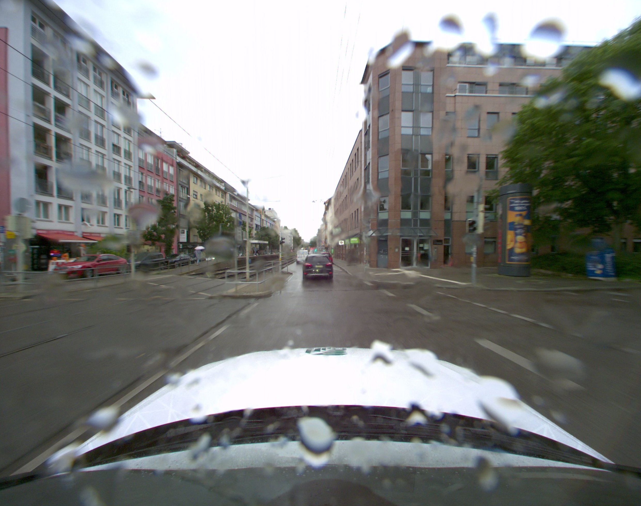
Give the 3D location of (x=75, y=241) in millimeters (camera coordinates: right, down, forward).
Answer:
(-20207, -955, 20902)

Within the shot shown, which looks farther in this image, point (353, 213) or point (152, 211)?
point (152, 211)

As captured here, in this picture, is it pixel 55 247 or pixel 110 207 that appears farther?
pixel 110 207

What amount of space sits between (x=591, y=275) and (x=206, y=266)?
84.7ft

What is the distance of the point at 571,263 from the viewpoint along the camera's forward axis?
40.9ft

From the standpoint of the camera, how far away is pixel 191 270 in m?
20.5

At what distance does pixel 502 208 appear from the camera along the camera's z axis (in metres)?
13.5

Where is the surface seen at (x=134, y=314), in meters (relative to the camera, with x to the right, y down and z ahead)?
(-4.86, 1.60, 6.61)

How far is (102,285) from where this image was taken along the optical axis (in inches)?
499

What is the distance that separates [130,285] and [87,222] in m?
18.8

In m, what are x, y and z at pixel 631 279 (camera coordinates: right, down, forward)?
(12.66, 1.07, 10.03)

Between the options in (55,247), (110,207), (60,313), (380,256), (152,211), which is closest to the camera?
(60,313)

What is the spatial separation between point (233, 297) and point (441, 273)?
12.3m

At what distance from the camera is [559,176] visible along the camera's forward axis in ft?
42.6

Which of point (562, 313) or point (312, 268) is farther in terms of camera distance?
point (312, 268)

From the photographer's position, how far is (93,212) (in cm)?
2478

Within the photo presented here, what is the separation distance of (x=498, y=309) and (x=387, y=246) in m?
14.4

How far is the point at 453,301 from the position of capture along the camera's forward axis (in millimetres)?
7268

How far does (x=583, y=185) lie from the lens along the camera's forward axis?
41.7ft

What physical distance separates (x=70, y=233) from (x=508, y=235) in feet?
109

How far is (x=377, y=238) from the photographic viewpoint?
824 inches

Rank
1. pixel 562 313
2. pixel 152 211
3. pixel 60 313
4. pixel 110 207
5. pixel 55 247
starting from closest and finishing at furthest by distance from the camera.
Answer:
1. pixel 562 313
2. pixel 60 313
3. pixel 55 247
4. pixel 110 207
5. pixel 152 211

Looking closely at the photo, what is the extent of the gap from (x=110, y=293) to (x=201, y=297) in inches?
167
